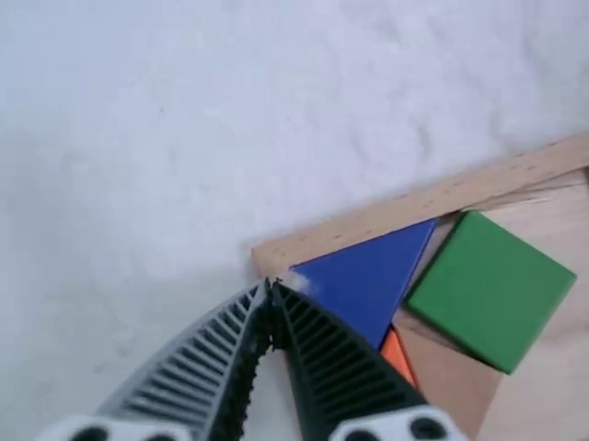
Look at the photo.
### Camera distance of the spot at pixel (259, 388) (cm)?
Close to 13.5 centimeters.

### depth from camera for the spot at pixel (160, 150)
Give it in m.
About 0.147 meters.

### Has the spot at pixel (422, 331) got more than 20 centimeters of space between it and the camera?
no

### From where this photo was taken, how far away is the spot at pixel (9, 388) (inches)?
Around 5.6 inches.

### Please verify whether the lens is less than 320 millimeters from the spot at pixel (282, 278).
yes

